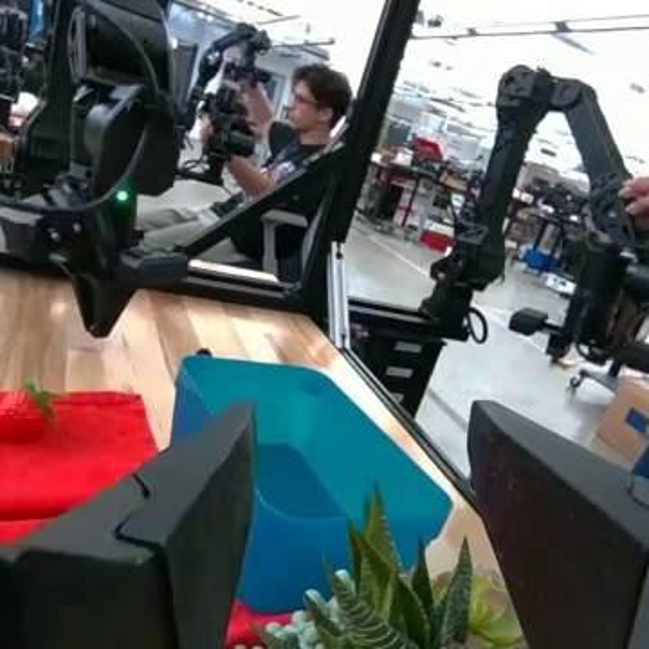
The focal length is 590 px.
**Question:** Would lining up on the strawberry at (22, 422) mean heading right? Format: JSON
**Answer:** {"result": false}

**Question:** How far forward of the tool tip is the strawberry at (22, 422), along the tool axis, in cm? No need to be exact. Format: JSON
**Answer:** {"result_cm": 25}

